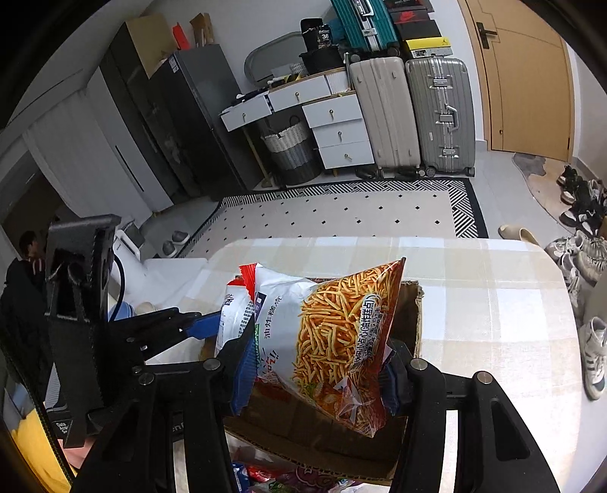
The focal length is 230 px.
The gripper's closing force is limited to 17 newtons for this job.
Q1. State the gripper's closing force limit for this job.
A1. The closing force limit is 17 newtons.

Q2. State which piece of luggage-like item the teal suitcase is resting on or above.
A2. The teal suitcase is on top of the upright grey suitcases.

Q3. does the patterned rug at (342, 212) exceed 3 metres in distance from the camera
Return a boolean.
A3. False

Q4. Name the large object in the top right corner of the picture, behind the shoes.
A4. A wooden door

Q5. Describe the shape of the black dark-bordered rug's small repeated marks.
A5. Small diamond-like dots

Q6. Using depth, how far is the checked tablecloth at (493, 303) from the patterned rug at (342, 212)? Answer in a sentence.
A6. The distance is about 1.257 metres.

